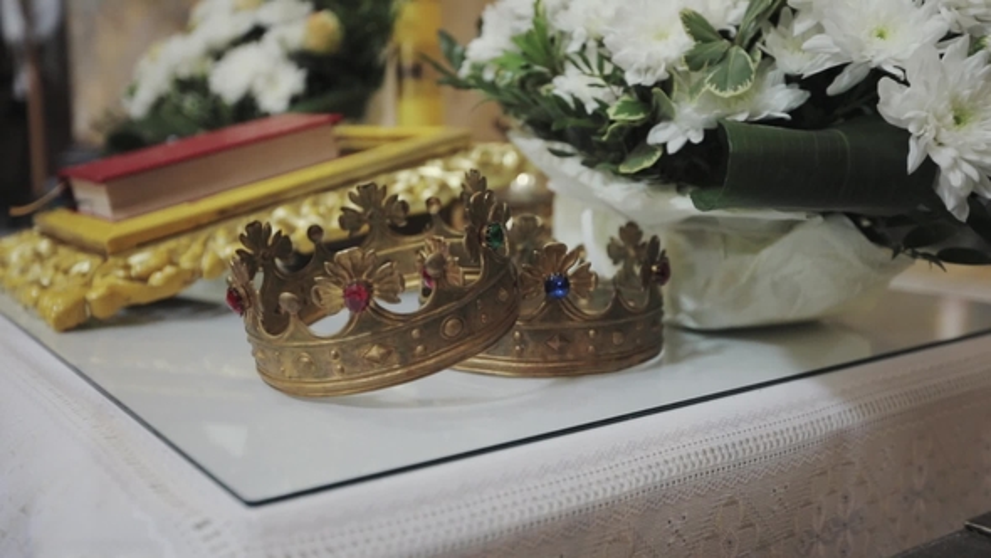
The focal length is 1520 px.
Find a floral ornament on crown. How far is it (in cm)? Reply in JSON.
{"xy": [356, 283], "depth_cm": 84.8}
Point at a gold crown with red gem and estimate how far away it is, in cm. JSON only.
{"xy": [363, 291], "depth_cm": 84.8}
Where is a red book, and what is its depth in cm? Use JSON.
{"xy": [202, 165], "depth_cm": 116.3}
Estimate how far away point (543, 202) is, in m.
1.277
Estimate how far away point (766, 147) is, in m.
0.857
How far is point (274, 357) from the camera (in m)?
0.877
